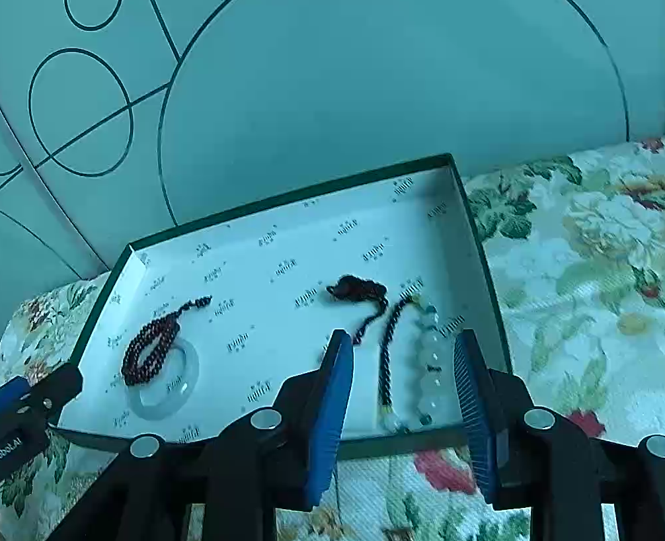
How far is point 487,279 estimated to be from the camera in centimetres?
20.7

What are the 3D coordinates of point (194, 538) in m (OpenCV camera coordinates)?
(-0.089, 0.158, 0.195)

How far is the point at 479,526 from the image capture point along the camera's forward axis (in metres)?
0.153

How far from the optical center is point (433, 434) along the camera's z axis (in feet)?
0.545

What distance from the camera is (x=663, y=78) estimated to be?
27.1 centimetres

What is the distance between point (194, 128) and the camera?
0.360 metres

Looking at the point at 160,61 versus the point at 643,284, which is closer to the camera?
the point at 643,284

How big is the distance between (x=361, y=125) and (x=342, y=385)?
0.960ft

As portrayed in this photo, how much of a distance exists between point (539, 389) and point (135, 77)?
0.408 metres

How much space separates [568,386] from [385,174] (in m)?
0.209

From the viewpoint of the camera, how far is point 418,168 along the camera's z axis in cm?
30.8

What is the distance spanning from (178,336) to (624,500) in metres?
0.320

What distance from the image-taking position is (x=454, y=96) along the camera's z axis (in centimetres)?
32.1

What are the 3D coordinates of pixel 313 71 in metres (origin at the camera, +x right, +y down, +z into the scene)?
(-0.021, -0.167, 0.316)

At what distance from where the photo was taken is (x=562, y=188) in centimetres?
27.7

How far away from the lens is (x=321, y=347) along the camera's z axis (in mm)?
259

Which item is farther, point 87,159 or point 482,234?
point 87,159

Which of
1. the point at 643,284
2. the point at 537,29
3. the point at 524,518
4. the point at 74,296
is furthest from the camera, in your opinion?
the point at 74,296

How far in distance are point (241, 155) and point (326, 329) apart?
20.4cm

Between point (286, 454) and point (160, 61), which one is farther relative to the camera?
point (160, 61)

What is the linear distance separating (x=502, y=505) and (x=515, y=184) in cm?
28.8

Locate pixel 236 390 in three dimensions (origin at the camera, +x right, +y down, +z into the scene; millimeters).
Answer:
(-66, 80, 260)

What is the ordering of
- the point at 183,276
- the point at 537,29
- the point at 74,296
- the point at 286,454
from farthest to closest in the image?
the point at 74,296 → the point at 183,276 → the point at 537,29 → the point at 286,454
